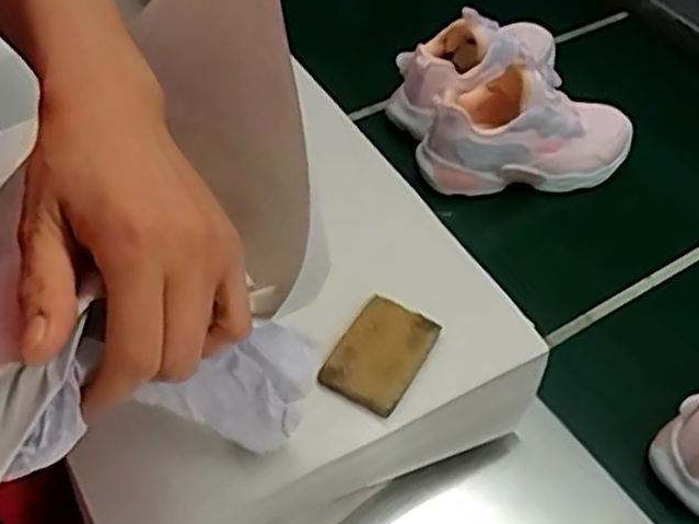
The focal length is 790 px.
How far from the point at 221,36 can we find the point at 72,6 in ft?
0.221

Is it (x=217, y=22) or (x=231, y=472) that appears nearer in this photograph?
(x=217, y=22)

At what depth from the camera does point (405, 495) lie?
0.528m

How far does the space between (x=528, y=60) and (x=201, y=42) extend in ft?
1.340

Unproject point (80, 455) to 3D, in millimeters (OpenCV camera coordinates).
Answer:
(-154, 111, 456)

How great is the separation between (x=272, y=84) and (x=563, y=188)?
1.609 ft

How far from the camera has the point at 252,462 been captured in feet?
1.438

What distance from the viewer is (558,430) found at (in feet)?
1.887

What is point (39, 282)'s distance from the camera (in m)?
0.262

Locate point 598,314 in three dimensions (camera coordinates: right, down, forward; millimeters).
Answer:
(211, 44, 668)

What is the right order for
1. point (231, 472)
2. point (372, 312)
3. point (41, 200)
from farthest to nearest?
point (372, 312)
point (231, 472)
point (41, 200)

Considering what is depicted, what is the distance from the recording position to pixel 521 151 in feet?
2.358

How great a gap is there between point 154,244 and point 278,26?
118mm

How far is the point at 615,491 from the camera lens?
54.9cm

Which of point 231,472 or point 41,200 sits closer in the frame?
point 41,200

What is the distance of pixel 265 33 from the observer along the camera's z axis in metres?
0.340

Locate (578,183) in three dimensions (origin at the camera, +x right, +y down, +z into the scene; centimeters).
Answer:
(22.3, -7.7, 77.2)

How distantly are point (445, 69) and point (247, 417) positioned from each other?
45.0 cm

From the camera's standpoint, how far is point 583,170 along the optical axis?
2.505ft

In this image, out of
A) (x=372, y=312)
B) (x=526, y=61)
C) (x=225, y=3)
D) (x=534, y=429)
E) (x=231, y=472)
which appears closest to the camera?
(x=225, y=3)

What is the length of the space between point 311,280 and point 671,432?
355 millimetres

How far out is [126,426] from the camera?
460 mm
